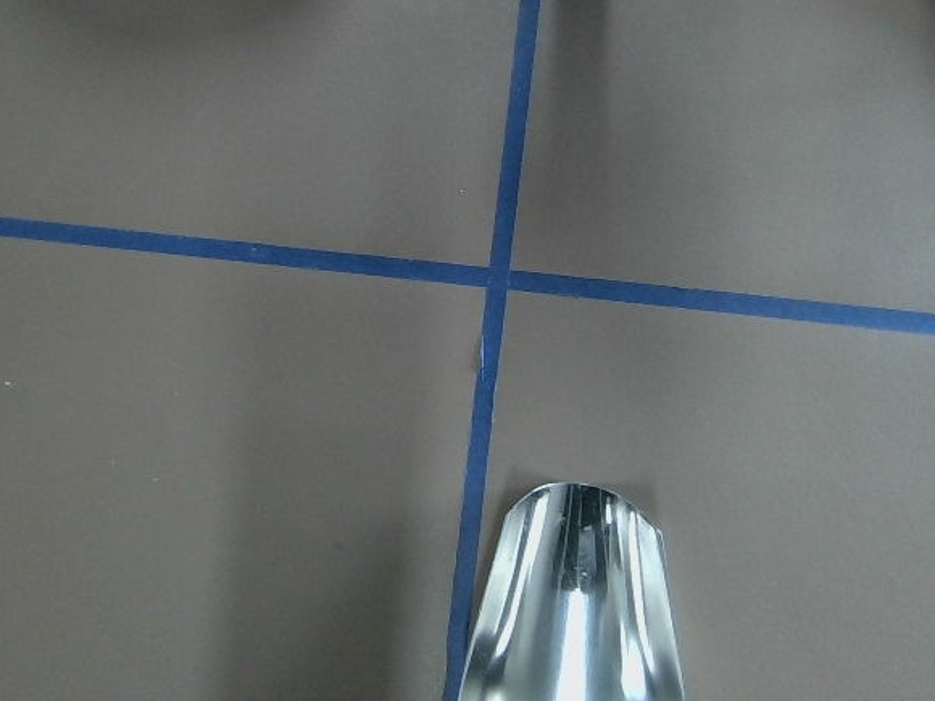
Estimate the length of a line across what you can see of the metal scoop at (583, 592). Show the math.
Actual size ≈ 8.3 cm
Edges: (486, 592), (666, 592)
Apparent size = 666 - 486 = 180 px
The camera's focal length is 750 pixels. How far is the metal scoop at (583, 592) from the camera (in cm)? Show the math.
Distance = focal length * actual size / apparent size = 750 * 8.3 / 180 = 34.6 cm
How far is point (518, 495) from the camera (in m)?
0.361
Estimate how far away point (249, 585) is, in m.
0.367
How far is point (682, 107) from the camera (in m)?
0.365
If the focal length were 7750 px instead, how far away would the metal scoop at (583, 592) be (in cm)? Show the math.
Distance = focal length * actual size / apparent size = 7750 * 8.3 / 180 = 357.4 cm
